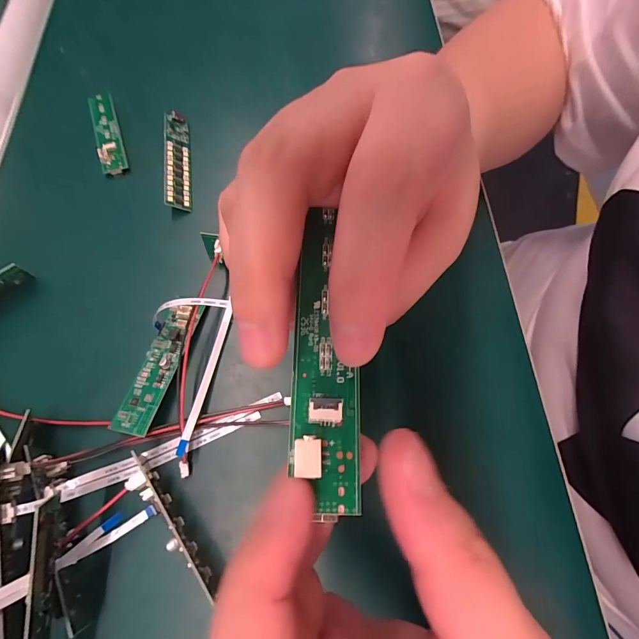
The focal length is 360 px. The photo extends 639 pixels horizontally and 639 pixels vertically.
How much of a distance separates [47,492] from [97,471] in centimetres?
2.0

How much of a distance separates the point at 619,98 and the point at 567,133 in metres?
0.035

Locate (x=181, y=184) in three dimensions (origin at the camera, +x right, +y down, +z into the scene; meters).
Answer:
(-0.096, -0.094, 0.253)

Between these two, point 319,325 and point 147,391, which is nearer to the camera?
point 319,325

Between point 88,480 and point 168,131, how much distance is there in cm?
23.2

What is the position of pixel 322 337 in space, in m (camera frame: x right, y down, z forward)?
(0.001, 0.005, 0.099)

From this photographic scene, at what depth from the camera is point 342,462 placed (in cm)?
8.8

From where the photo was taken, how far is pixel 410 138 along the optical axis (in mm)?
82

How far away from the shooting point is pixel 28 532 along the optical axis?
0.165 meters

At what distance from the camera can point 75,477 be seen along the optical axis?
0.576 ft

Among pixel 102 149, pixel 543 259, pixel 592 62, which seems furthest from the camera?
pixel 543 259

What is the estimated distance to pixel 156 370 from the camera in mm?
200

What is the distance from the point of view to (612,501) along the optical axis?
7.71 inches

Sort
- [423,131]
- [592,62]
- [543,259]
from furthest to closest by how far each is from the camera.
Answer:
[543,259] → [592,62] → [423,131]

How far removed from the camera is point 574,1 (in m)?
0.211

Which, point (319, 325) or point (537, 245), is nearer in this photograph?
point (319, 325)

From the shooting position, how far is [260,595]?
0.064 m

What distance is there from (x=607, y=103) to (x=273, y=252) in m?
0.261

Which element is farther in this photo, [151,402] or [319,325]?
[151,402]

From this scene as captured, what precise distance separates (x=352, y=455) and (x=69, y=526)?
0.167 metres

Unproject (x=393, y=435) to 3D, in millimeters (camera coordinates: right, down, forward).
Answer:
(17, 26, 82)

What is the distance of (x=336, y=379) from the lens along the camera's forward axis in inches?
3.75
